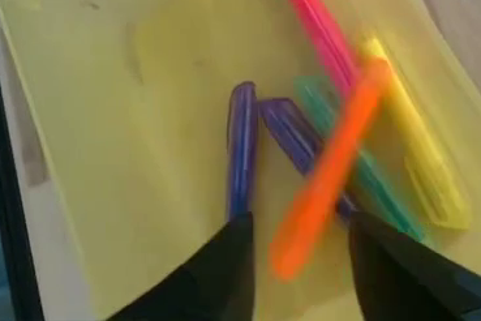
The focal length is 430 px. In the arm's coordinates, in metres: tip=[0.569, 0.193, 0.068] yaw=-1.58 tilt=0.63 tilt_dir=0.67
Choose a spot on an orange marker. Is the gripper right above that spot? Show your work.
Orange marker: pixel (327, 167)
Where the gripper would land: (365, 225)
Error right in the image: about -0.008 m
Error up in the image: about 0.021 m
Image right, in the arm's axes = (cos(yaw), sin(yaw)) = (cos(-1.58), sin(-1.58)) = (-0.009, -1.000)
Image up, in the arm's axes = (-sin(yaw), cos(yaw)) = (1.000, -0.009)
Move = error right * image right + error up * image up = -0.008 * (-0.009, -1.000) + 0.021 * (1.000, -0.009) = (0.021, 0.008) m
Goal = tip + move = (0.569, 0.193) + (0.021, 0.008) = (0.590, 0.201) m
Distance to move = sqrt(0.021^2 + 0.008^2) = 0.022 m
Lined up (within 0.02 m)? 0.022 >= 0.02, so no
